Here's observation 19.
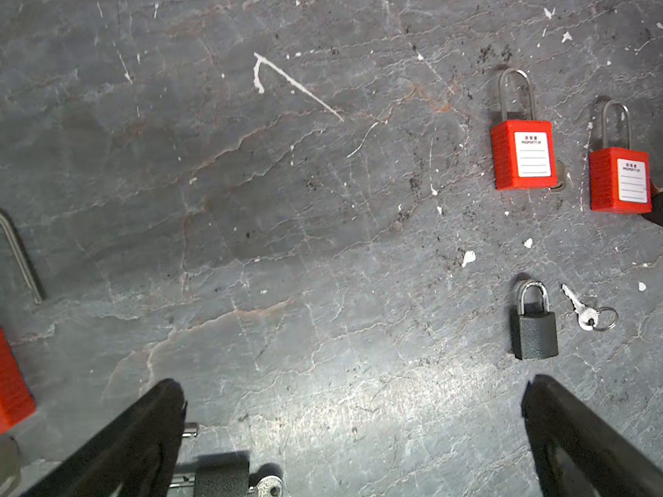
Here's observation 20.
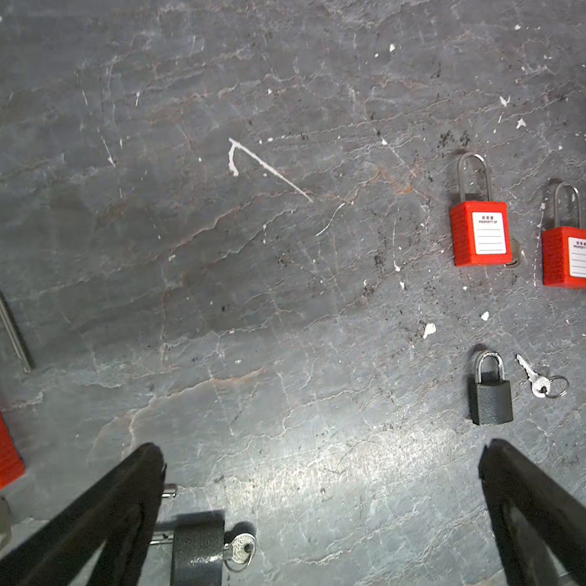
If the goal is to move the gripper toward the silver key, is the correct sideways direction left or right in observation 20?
right
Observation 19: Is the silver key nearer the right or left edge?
right
